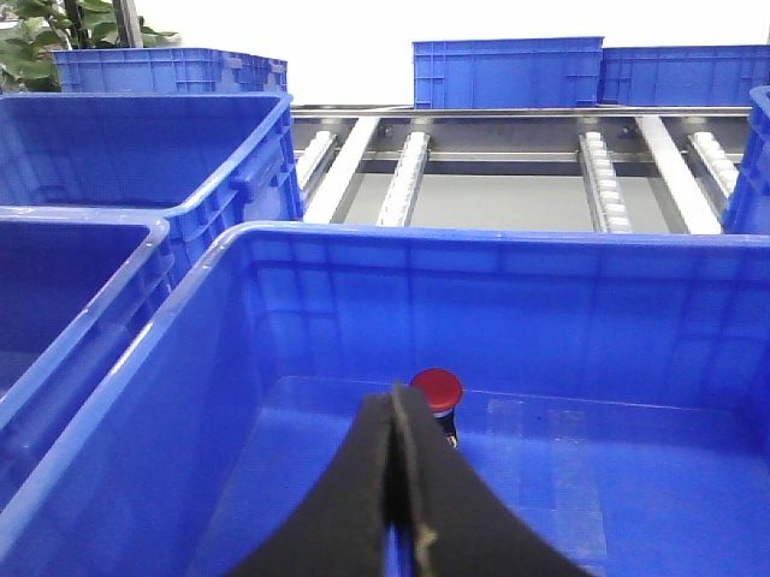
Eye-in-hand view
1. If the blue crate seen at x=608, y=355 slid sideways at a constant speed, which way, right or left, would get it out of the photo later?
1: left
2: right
1
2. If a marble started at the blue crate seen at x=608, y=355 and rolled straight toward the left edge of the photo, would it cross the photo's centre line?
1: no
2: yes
2
